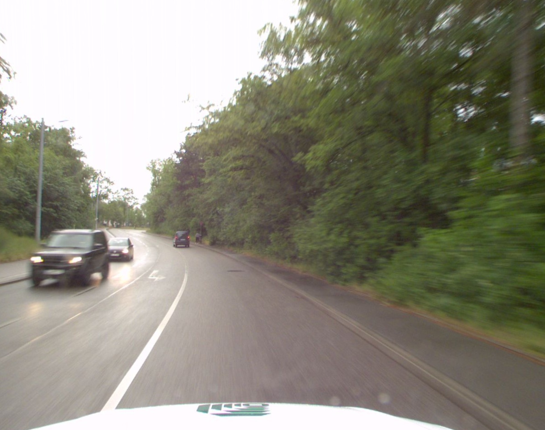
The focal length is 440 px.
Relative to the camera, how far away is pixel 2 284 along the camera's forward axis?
44.9 ft

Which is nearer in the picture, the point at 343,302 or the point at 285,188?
the point at 343,302

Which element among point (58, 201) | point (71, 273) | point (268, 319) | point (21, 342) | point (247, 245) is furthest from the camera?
point (58, 201)

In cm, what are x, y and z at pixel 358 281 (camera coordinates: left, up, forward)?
(-245, -197, 1338)

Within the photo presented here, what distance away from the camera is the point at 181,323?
7.85 metres

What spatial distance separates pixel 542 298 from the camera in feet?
21.9

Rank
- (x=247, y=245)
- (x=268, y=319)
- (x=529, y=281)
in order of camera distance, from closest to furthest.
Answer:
(x=529, y=281)
(x=268, y=319)
(x=247, y=245)

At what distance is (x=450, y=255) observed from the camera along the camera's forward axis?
8.38 m

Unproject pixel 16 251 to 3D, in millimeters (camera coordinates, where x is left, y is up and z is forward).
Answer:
(13825, -1963, 22295)

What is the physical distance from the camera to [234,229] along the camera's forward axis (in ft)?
120

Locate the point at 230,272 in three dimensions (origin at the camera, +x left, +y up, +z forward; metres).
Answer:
(2.00, -2.56, 19.62)

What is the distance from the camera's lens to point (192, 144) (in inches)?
823

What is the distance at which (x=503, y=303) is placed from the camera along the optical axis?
23.5ft

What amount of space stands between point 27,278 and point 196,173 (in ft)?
163

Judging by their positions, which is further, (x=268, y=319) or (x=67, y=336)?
(x=268, y=319)

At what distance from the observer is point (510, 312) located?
694 centimetres

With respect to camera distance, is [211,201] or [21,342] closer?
[21,342]

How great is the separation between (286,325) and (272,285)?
21.7 feet

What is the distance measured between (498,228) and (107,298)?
8907 millimetres

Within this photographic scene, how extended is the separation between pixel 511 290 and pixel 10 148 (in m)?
46.2

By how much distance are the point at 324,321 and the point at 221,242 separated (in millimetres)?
36845

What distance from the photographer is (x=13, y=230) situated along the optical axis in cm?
3056

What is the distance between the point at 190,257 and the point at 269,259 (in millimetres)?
8553
